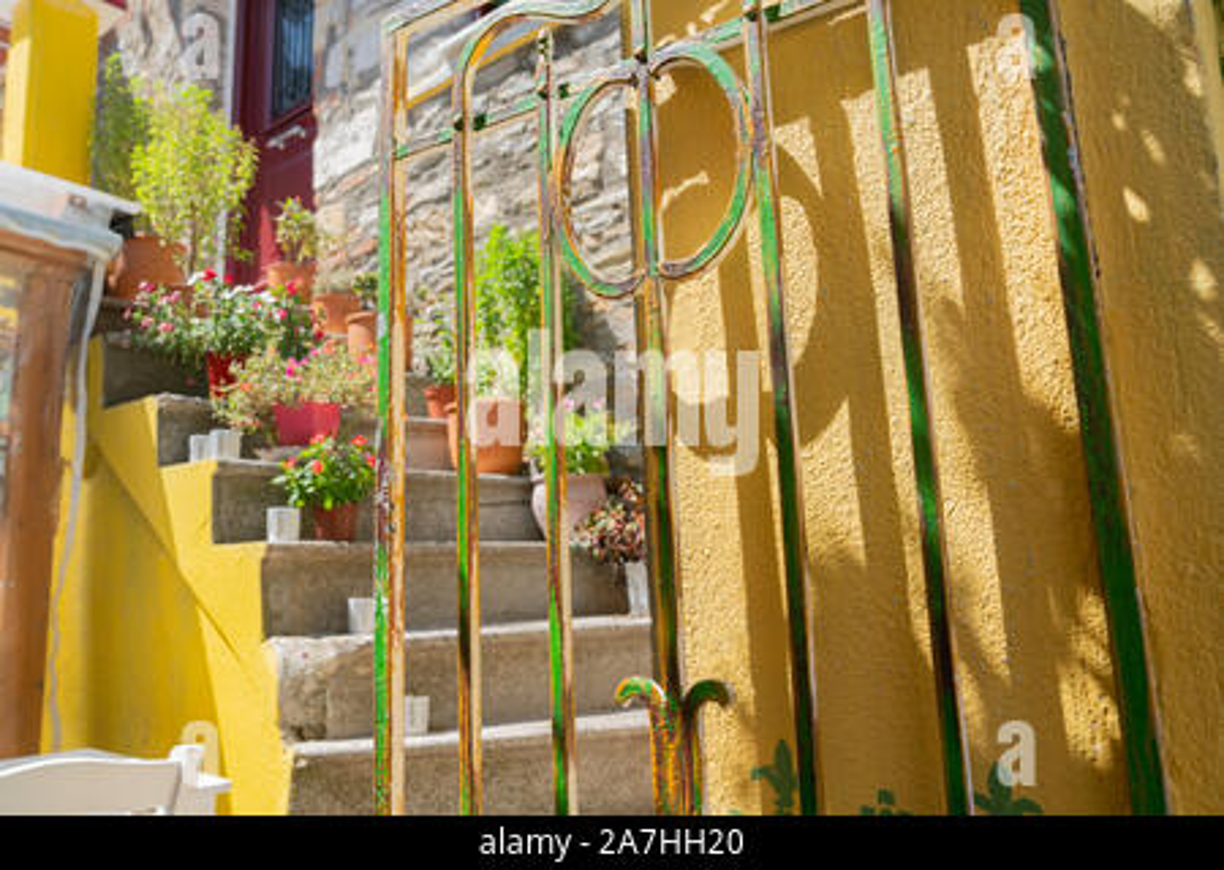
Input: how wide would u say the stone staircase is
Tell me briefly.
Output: Approximately 1.15 metres.
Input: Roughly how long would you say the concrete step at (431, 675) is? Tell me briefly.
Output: Roughly 1.03 metres.
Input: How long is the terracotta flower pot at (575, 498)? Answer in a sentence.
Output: That's around 0.27 metres.
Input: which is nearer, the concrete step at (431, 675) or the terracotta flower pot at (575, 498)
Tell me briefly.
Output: Closer: the concrete step
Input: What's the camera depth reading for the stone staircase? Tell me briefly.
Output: 3.56 metres from the camera.
